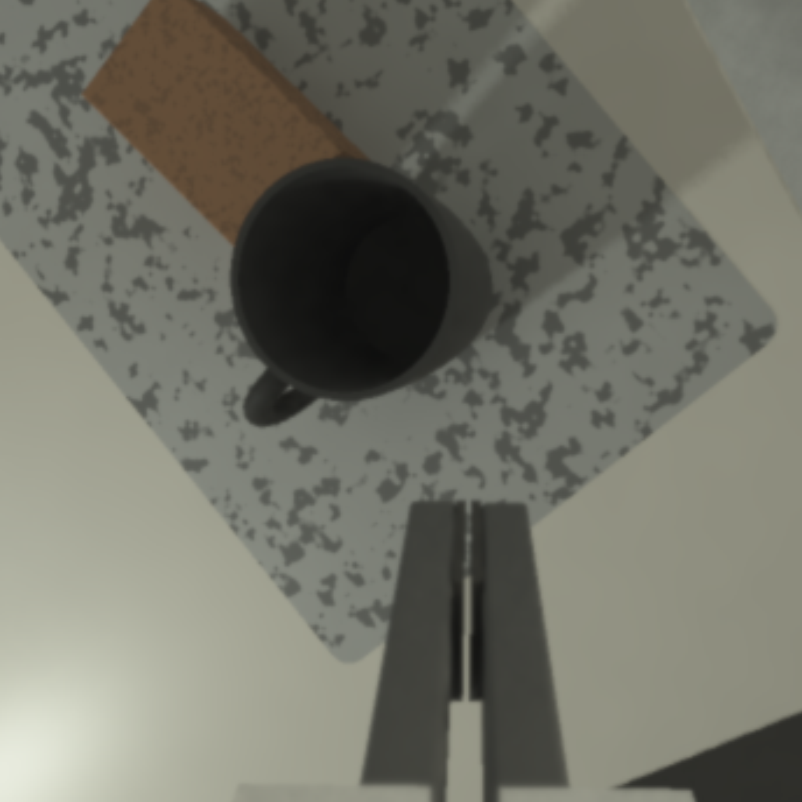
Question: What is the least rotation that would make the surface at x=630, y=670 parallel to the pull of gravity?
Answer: 90°

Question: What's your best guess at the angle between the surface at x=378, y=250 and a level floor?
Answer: 0°

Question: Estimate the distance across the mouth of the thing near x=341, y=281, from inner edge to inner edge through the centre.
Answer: 2.8 in

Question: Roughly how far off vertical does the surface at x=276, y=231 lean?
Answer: 2°

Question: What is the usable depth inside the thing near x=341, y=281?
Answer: 3.5 in

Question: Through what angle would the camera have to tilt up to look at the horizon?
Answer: 73°

